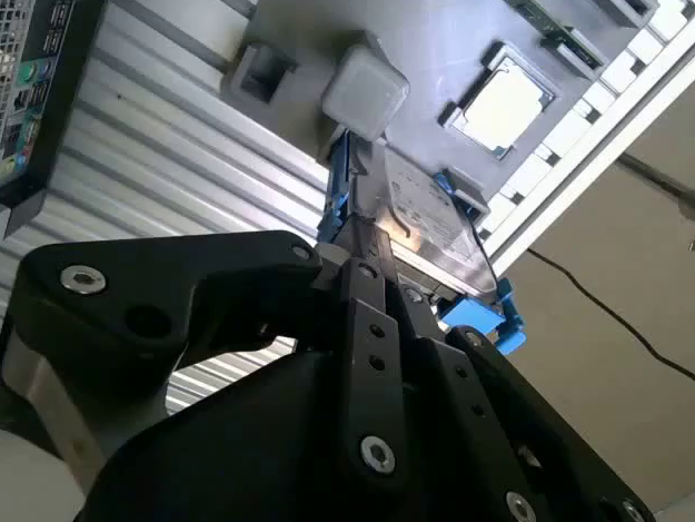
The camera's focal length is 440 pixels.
Q: is the spot at pixel (527, 33) closer than 0.13 meters to the camera
A: No.
Q: is the disk near (423, 222) closer than 0.1 meters to the camera
A: No.
Q: is the spot at pixel (558, 303) closer than 1 meter to the camera
A: No.
Q: is the spot at pixel (340, 143) closer than 0.4 meters to the camera
A: Yes.
Q: is the spot at pixel (373, 31) closer than 0.7 meters to the camera
A: Yes.
Q: is the spot at pixel (503, 285) closer than 0.19 meters to the camera
A: No.
Q: is the spot at pixel (298, 47) nearer to camera compared to the spot at pixel (103, 506)
A: No.
Q: Using depth, how far is the disk near (423, 222) from the spot at pixel (527, 33) in m? A rough figure will do. Reply in plain English.
A: The distance from the disk near (423, 222) to the spot at pixel (527, 33) is 0.15 meters.
